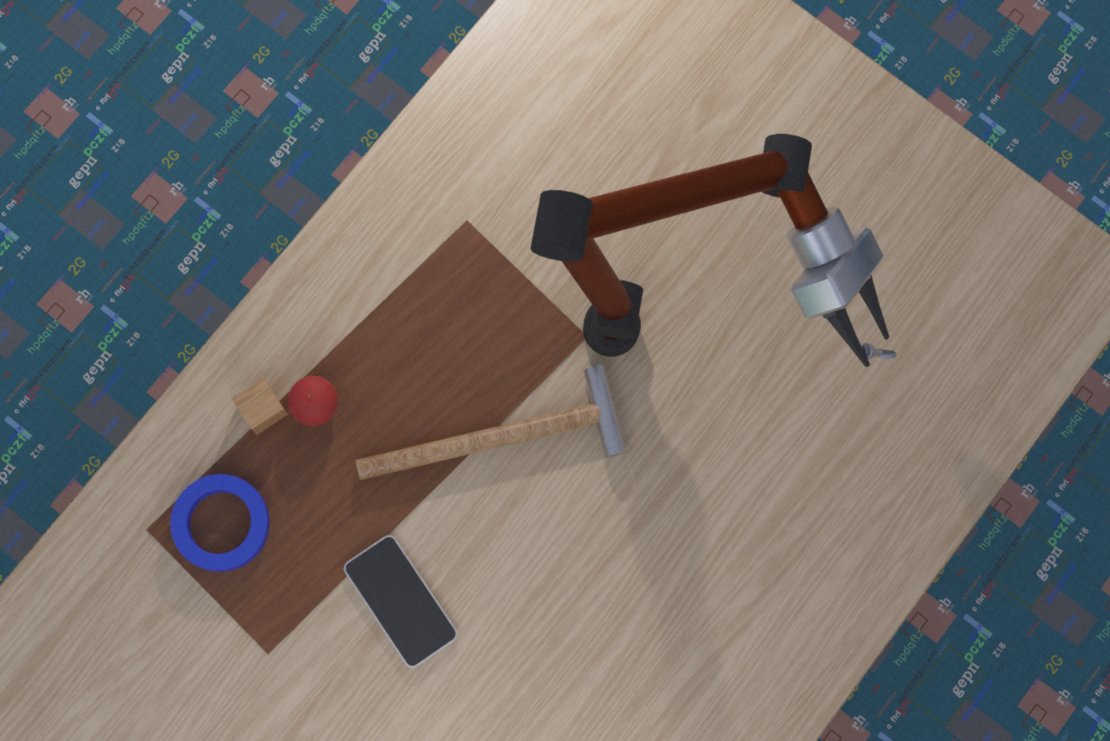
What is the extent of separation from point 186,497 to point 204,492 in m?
0.021

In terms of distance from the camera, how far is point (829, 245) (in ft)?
6.309

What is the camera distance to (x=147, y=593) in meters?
2.050

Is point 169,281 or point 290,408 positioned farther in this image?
point 169,281

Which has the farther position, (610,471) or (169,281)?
(169,281)

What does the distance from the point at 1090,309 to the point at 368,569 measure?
3.114 ft

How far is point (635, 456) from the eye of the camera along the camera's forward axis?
2.099 m

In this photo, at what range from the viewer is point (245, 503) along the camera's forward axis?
2048mm

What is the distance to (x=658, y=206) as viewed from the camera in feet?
5.823

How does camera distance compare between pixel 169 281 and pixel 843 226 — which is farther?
pixel 169 281

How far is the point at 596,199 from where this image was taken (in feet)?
5.683

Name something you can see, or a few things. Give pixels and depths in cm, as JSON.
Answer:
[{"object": "hammer", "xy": [512, 433], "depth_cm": 207.2}, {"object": "bolt", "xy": [877, 352], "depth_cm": 198.0}]

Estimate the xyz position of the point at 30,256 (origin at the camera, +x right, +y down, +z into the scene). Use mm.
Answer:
(-852, -185, 2799)

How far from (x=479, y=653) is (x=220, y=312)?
970 millimetres

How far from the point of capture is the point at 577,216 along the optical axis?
1.693 meters

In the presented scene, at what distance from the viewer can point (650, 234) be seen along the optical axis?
7.062ft

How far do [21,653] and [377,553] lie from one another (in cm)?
43.4

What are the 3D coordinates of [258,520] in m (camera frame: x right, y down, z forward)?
(-0.352, 0.178, 2.045)
